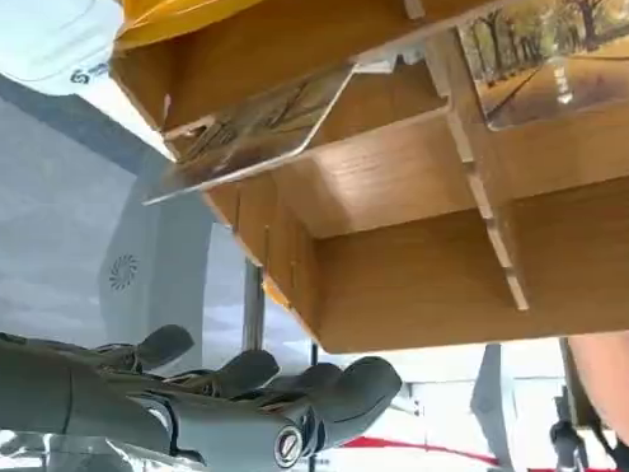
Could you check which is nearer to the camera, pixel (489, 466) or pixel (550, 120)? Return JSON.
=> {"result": "pixel (550, 120)"}
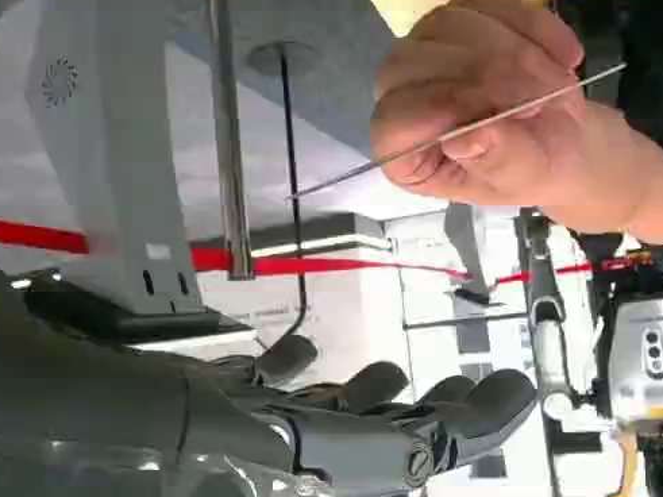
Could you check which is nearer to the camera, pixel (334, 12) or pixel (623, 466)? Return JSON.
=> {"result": "pixel (623, 466)"}
